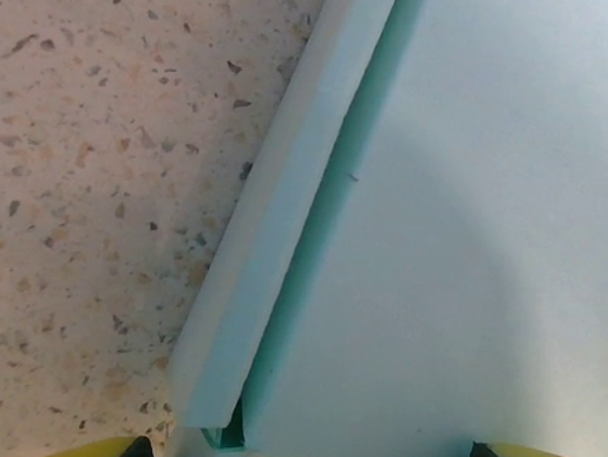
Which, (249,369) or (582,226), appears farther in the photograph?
(582,226)

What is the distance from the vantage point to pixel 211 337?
0.244 feet

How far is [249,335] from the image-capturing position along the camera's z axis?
7.5 cm

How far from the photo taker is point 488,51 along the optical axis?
9.3 cm

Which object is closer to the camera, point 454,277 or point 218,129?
point 454,277

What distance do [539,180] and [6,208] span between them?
97mm

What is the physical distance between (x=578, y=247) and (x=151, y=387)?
0.088 meters

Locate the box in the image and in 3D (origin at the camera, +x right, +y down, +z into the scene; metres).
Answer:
(482, 215), at (0.030, -0.002, 0.092)

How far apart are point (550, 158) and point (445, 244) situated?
1.07 inches

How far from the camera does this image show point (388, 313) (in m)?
0.085

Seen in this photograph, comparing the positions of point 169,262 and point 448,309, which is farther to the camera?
point 169,262

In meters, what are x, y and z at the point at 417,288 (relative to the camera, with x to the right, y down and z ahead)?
(0.018, 0.010, 0.087)

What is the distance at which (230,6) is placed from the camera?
117 millimetres

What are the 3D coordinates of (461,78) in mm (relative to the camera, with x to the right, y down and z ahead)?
(26, -25, 91)

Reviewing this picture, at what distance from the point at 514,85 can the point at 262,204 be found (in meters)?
0.050

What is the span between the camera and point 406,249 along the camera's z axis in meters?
0.087

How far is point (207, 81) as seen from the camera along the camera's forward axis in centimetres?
11.5

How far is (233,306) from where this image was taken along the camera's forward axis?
75 mm
